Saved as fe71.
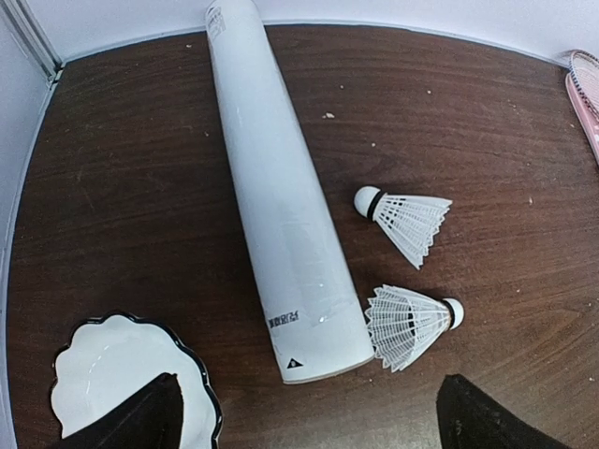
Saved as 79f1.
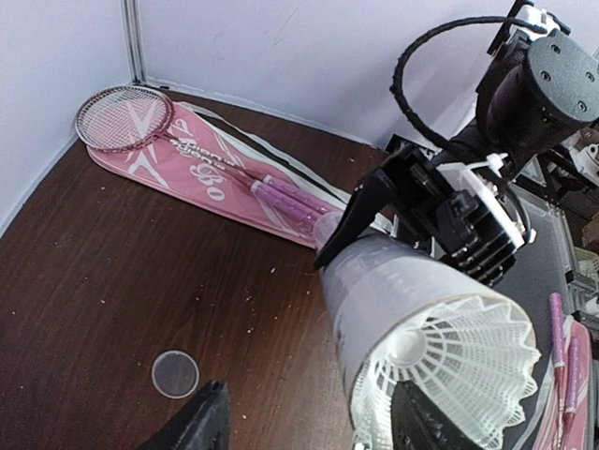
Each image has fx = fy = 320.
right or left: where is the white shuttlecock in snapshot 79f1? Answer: right
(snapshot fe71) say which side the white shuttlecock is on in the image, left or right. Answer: right
